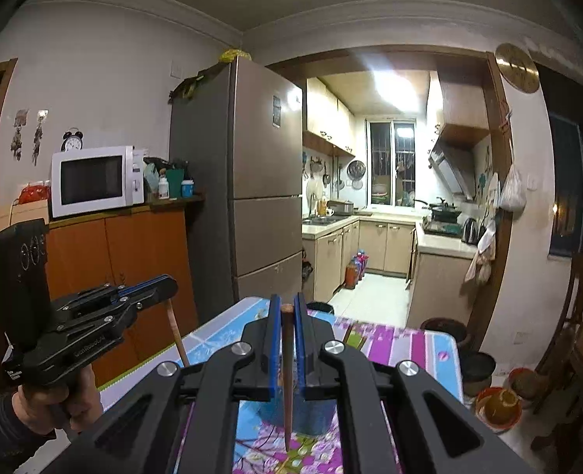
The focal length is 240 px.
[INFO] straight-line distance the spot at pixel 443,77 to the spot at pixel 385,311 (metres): 2.15
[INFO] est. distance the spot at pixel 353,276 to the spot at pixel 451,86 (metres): 2.24
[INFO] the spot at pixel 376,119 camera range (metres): 3.19
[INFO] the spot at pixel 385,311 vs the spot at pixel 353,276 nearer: spot at pixel 385,311
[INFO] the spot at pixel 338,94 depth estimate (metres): 2.51
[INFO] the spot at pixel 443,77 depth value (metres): 1.15
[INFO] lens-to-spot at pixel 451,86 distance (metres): 1.15
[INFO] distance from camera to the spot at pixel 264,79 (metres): 1.02
